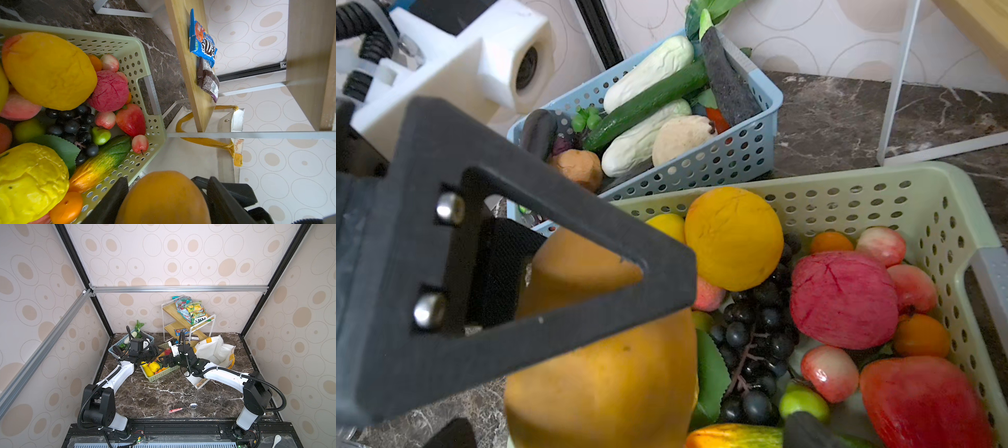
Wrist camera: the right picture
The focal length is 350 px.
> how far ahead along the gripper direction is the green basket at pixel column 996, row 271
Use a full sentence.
The forward distance from the fingertips along the gripper's axis to the green basket at pixel column 996, row 271 is 3.8 inches.
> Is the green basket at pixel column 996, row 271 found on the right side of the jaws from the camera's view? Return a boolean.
true
